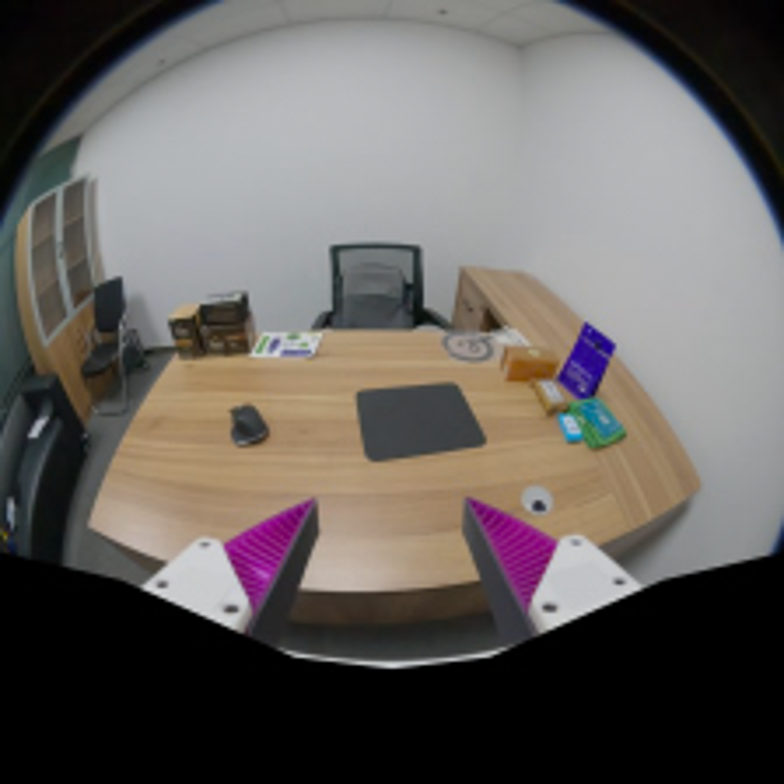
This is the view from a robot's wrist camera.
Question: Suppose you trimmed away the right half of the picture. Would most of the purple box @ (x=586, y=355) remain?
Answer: No.

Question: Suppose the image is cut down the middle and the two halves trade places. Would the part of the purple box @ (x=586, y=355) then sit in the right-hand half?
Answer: No.

